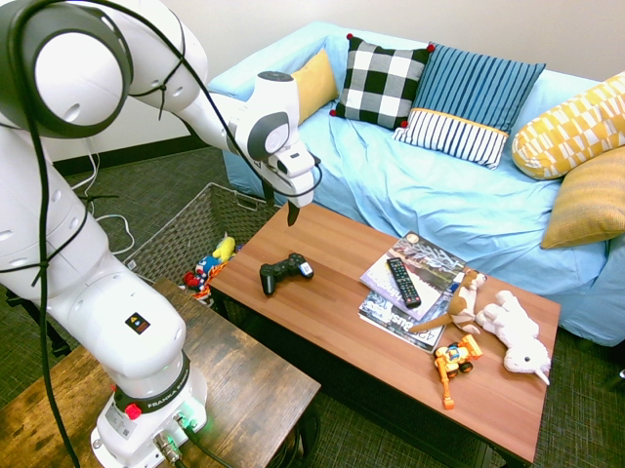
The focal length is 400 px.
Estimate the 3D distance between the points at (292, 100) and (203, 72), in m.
0.280
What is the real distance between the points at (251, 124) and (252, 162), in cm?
26.0
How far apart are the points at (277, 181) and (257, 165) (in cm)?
8.1
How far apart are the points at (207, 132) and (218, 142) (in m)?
0.027
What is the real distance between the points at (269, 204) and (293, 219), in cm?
9.0
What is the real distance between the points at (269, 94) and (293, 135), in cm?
11.1
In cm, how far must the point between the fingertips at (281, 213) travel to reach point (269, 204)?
4.2
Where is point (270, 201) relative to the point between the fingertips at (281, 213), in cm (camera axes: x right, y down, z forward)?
-2.8, -3.0, 1.1
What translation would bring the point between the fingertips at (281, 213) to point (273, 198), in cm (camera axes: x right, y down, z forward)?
-2.1, -3.8, 1.2
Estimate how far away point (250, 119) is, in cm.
70.0
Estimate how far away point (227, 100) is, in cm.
73.7
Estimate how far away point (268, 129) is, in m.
0.701
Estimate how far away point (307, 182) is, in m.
0.836
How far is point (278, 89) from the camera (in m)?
0.724
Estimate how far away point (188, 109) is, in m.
0.516
